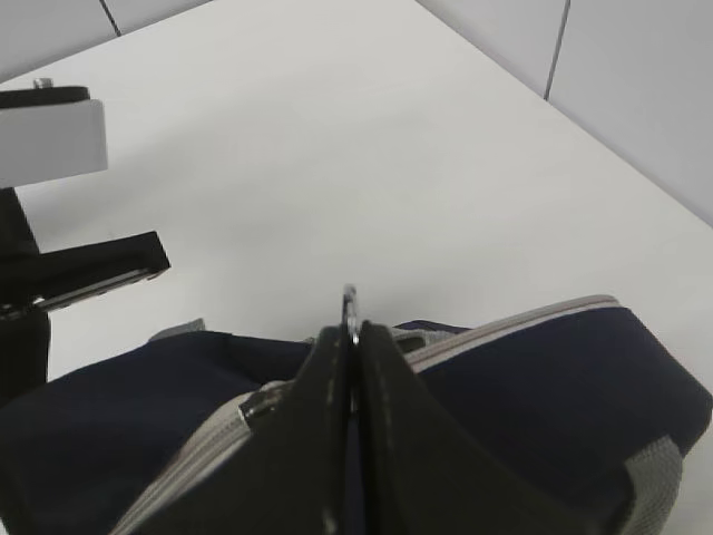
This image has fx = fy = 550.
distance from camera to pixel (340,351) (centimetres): 10.1
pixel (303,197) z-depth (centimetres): 51.5
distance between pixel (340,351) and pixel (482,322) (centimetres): 33.4
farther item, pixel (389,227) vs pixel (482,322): pixel (389,227)
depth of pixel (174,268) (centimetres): 48.0
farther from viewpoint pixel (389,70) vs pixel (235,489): pixel (389,70)
